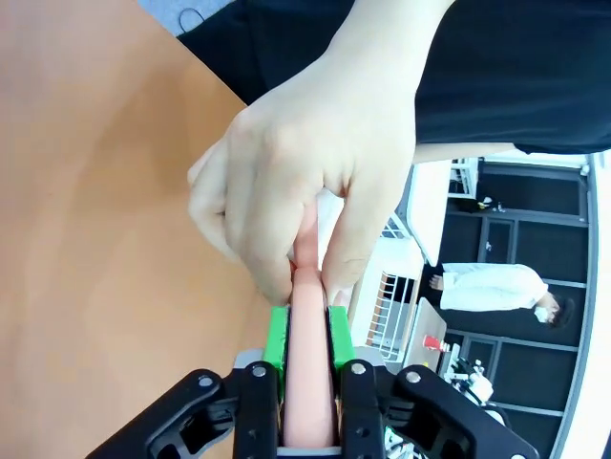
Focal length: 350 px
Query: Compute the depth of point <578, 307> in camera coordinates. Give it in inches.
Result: 138.9 inches
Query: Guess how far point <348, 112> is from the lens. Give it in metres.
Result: 0.157 metres
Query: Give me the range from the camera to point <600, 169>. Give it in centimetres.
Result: 357.9 centimetres
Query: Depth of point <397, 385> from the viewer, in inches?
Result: 4.0 inches
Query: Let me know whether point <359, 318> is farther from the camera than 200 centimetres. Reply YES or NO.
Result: NO
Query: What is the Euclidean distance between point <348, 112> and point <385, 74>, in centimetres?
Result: 3.2 centimetres
